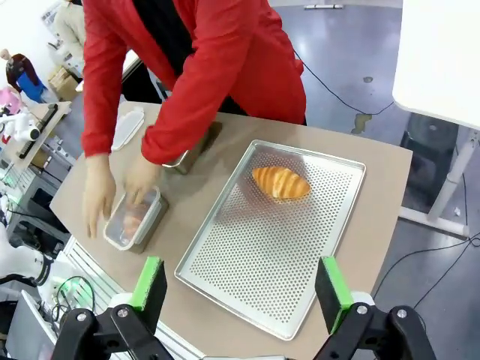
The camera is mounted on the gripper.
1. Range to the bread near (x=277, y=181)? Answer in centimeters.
approx. 58.8 cm
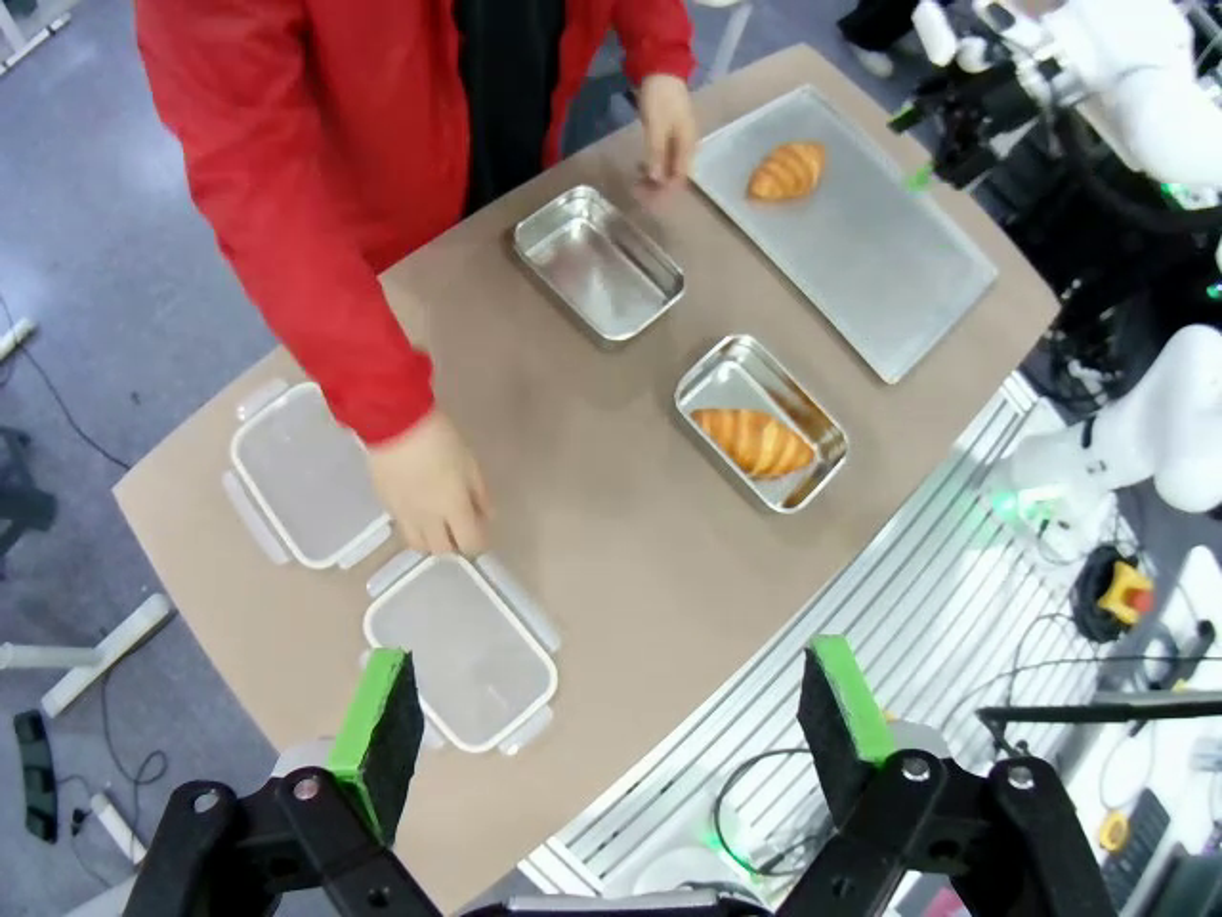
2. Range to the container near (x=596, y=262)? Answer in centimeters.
approx. 79.5 cm
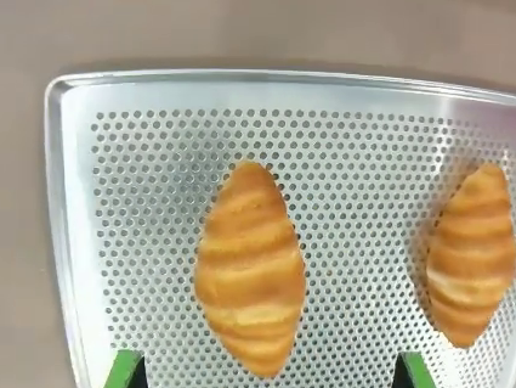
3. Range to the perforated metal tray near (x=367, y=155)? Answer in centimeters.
approx. 29.6 cm
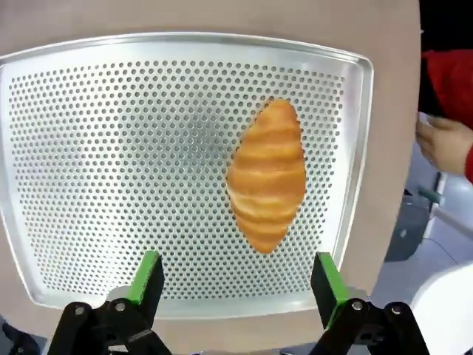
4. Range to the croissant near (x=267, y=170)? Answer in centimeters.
approx. 21.4 cm
